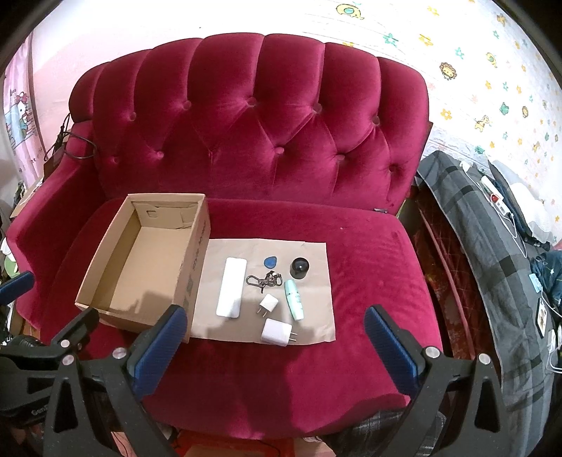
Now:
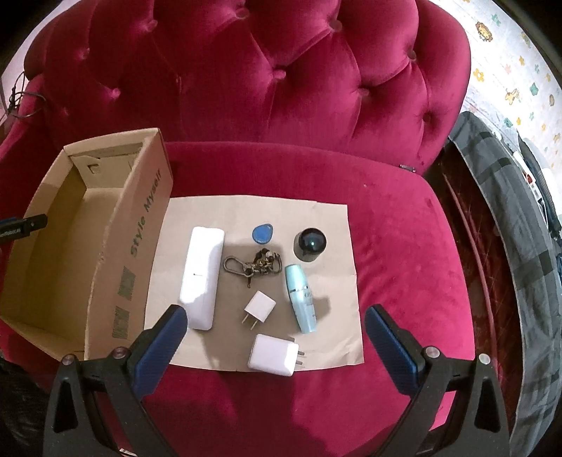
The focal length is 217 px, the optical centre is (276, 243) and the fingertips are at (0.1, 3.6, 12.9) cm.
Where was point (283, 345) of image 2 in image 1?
[282, 326]
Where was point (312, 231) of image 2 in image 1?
[300, 259]
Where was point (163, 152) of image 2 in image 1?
[207, 209]
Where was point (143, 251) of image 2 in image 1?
[197, 268]
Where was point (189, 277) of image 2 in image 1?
[225, 286]
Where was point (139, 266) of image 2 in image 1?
[195, 277]
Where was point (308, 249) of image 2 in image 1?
[298, 270]
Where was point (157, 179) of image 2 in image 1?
[204, 227]
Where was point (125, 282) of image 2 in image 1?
[189, 284]
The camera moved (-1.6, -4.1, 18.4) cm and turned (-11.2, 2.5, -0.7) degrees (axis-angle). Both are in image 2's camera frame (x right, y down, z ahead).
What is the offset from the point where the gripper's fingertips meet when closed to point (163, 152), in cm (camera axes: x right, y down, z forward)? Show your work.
Same point in image 1: (207, 209)
Lens distortion: too large to triangulate
Estimated depth ≈ 25.8 cm
Right of the camera ≈ -16.0 cm
Down from the camera ≈ -12.8 cm
Offset = (right, down, depth) - fingertips = (-16.0, -12.8, 25.8) - (0.1, 3.6, 12.9) = (-16.1, -16.4, 12.9) cm
Between the fingers? no
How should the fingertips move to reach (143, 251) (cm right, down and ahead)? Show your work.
Same point in image 1: (197, 268)
Lens distortion: too large to triangulate
Estimated depth ≈ 23.0 cm
Right of the camera ≈ -16.4 cm
Down from the camera ≈ 1.1 cm
Offset = (right, down, depth) - fingertips = (-16.4, 1.1, 23.0) - (0.1, 3.6, 12.9) = (-16.5, -2.5, 10.1) cm
Between the fingers? no
